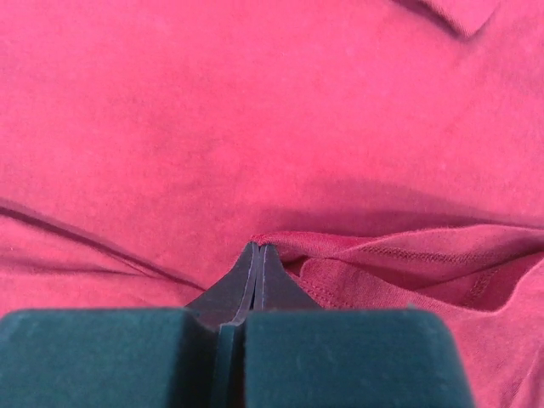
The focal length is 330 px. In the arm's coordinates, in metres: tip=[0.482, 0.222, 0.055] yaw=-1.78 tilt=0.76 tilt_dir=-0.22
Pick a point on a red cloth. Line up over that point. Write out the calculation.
Red cloth: pixel (171, 129)
Where the gripper would land: (263, 234)
Gap right in the image ≈ -0.047 m
Gap up in the image ≈ 0.057 m
Image right, in the arm's axes = (cos(yaw), sin(yaw)) = (cos(-1.78), sin(-1.78)) = (-0.208, -0.978)
Image up, in the arm's axes = (-sin(yaw), cos(yaw)) = (0.978, -0.208)
Move = gap right * image right + gap up * image up = -0.047 * (-0.208, -0.978) + 0.057 * (0.978, -0.208) = (0.066, 0.034) m
New position = tip + move = (0.482, 0.222) + (0.066, 0.034) = (0.548, 0.256) m
Distance to move = sqrt(0.066^2 + 0.034^2) = 0.074 m
Already lined up (within 0.02 m)? 0.074 >= 0.02, so no
